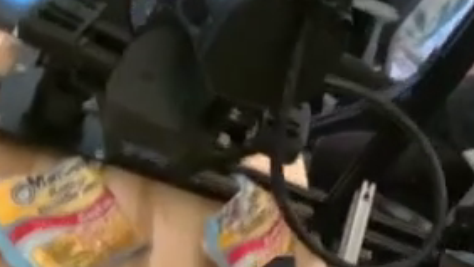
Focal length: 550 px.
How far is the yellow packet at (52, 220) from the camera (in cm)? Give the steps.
Actual size ≈ 11.0 cm
Edges: (0, 250), (108, 188)
Size in pixels = √((108 − 0)² + (250 − 188)²) = 125 px
Depth = focal length × actual size ÷ size in pixels = 550 × 11.0 ÷ 125 = 48.4 cm
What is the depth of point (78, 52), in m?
0.500
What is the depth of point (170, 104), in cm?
28.7
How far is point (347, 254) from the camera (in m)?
0.711
